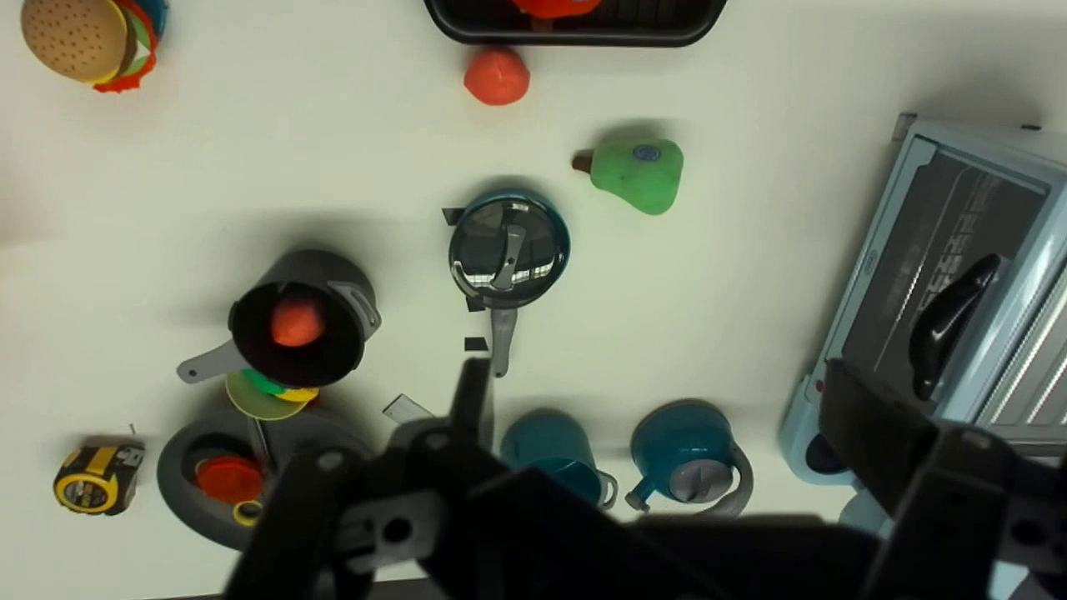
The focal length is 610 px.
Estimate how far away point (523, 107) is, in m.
0.549
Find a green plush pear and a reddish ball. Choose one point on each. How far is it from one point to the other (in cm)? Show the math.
Green plush pear: at (641, 174), depth ≈ 53.4 cm
Reddish ball: at (297, 322), depth ≈ 58.1 cm
Offset in the image plane ≈ 34.5 cm
Depth offset = 58.1 - 53.4 = 4.7 cm
Straight-line distance = √(offset in the image plane² + depth offset²) = √(34.5² + 4.7²) = 34.8 cm
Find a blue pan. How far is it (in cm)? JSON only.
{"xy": [502, 329], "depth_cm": 63.3}
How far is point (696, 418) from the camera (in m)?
0.720
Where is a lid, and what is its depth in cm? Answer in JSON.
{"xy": [503, 257], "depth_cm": 58.8}
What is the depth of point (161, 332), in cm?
62.5
